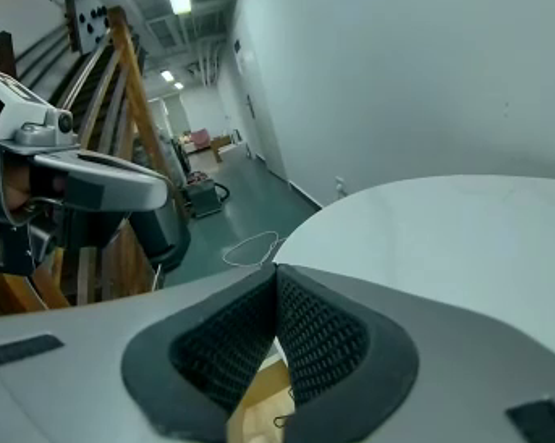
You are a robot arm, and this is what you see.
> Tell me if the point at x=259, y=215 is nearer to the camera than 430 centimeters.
Yes
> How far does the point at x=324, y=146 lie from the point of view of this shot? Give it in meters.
1.531 meters.
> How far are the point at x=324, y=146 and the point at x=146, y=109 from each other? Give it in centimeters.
Just about 185.0 centimeters.
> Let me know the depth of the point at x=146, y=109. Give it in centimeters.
Looks like 211.2 centimeters.
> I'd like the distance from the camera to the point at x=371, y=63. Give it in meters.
The depth is 0.783 meters.
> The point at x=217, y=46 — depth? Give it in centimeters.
Approximately 346.8 centimeters.
